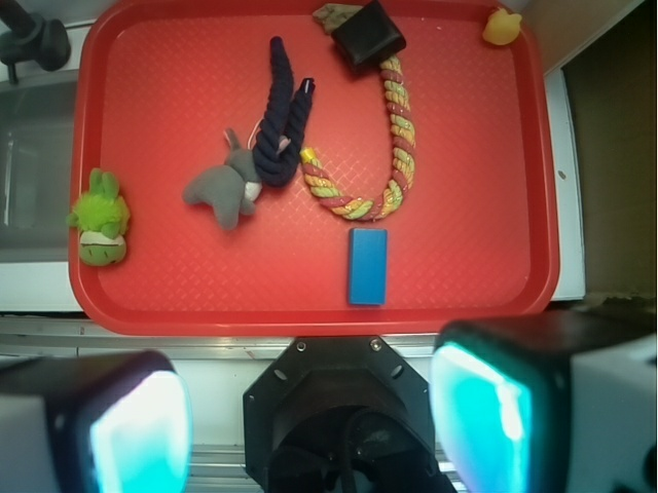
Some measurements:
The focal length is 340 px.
Determine whether pixel (352, 87) is located at a distance greater than 20 cm from the camera. Answer: yes
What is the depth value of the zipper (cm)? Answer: no zipper visible
How far is the duck from me, looking through this camera (cm)? Answer: 27.9
Depth estimate for the tray near (154, 92), please. [cm] Answer: 28.3
depth from camera for pixel (28, 334)
[cm] Answer: 27.0
